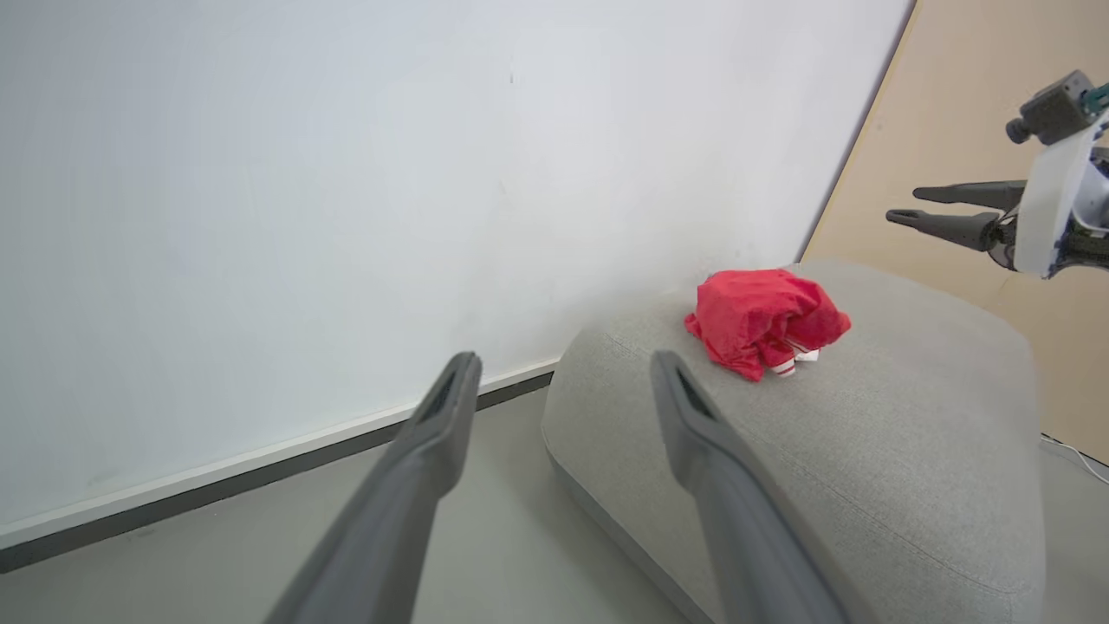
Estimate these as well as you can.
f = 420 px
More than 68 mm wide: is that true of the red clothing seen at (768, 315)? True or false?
True.
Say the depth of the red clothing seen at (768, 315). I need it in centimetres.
Approximately 46.8 cm.
